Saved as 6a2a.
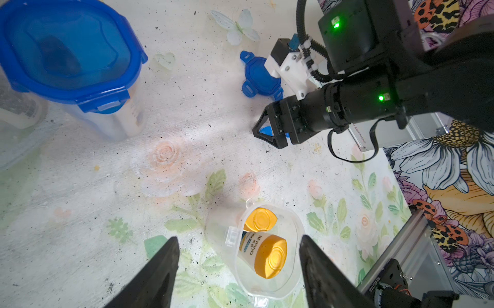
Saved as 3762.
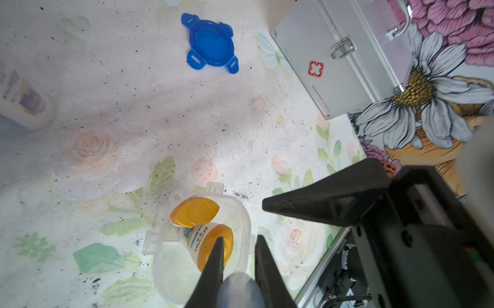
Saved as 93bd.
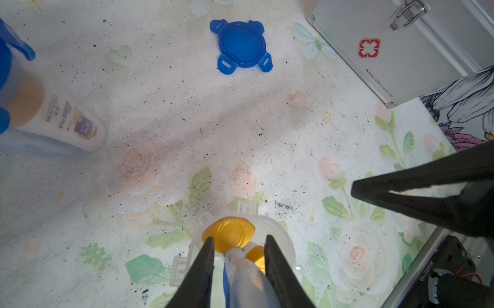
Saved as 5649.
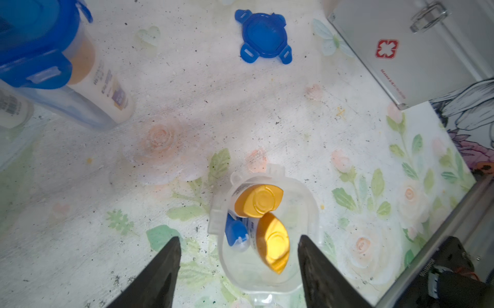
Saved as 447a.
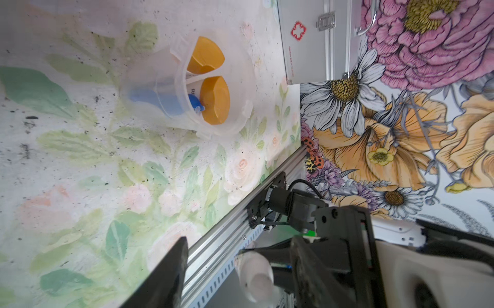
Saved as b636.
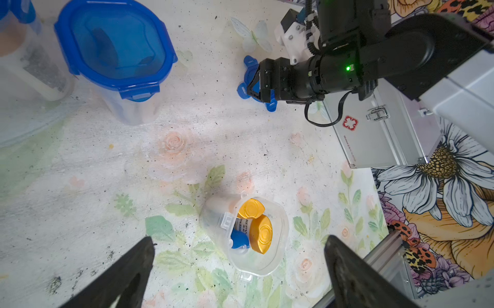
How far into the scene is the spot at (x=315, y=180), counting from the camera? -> 436 millimeters
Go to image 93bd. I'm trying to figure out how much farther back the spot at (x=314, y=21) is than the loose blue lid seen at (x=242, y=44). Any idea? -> 51 millimeters
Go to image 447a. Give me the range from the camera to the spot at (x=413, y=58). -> 458 millimeters
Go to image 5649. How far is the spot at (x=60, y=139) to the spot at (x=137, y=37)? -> 175 millimeters
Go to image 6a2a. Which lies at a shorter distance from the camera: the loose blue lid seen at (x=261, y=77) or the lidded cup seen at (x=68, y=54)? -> the lidded cup
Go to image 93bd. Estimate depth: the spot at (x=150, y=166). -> 242 millimeters
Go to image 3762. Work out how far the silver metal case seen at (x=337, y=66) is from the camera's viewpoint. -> 367 millimeters
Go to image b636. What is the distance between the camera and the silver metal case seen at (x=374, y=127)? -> 417 millimeters
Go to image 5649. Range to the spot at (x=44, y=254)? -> 195 millimeters
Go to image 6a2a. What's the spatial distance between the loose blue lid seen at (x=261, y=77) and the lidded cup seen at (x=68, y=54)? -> 313 millimeters
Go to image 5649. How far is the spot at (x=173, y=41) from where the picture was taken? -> 283 millimeters
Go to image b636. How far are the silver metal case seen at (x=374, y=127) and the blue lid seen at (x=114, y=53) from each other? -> 508 millimeters
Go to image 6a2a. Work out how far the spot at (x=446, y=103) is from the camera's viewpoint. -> 141 millimeters
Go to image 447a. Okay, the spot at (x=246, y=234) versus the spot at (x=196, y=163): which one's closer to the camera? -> the spot at (x=196, y=163)
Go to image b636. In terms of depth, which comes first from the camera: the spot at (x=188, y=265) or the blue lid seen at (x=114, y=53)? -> the blue lid seen at (x=114, y=53)
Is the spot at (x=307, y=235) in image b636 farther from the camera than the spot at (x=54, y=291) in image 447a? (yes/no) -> yes
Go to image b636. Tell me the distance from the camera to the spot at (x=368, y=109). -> 413 millimeters
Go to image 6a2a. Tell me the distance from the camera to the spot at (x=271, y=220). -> 186 millimeters
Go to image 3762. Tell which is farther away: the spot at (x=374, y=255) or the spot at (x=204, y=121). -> the spot at (x=204, y=121)
